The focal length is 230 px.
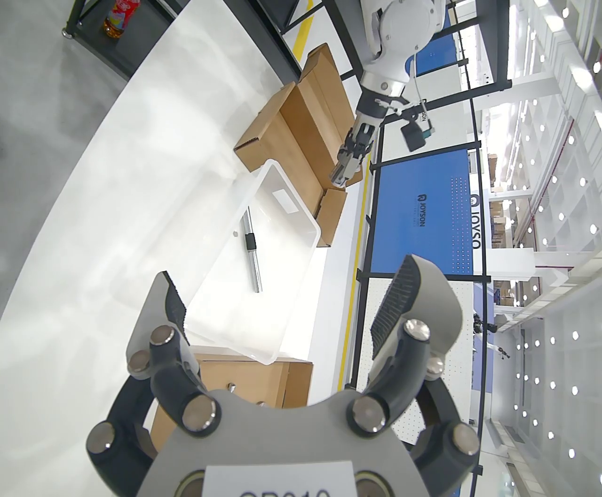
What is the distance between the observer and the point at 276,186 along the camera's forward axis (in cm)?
43.8

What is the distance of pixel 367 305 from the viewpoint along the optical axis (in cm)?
201.8

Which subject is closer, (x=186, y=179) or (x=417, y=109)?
(x=186, y=179)

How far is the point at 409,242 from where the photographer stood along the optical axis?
1959 millimetres

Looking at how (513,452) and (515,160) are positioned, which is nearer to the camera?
(513,452)

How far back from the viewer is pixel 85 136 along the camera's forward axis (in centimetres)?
74.8

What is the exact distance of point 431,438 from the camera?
2.51 inches

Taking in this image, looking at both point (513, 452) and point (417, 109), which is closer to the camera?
point (417, 109)

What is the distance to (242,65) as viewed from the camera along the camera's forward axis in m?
0.43

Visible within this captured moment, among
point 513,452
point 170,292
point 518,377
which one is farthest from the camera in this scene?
point 518,377

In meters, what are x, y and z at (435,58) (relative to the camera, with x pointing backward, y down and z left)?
(-2.369, -2.141, -1.588)

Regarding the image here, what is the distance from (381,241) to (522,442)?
4.11 m

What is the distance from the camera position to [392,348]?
7.2 centimetres

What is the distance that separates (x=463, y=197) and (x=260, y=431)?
2299 mm

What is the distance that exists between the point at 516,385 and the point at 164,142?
18.343 ft

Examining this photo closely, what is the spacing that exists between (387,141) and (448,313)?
277.5 centimetres

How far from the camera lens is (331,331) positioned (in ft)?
5.70

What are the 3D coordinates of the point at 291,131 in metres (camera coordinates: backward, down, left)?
(-0.551, -0.282, 0.013)

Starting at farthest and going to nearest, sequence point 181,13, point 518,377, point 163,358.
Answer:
point 518,377, point 181,13, point 163,358

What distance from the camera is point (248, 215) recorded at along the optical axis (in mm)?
433

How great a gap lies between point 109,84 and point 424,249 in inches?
86.17

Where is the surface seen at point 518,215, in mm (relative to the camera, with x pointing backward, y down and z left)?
(-3622, -533, -3813)

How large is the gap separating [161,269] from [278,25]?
63.49 inches
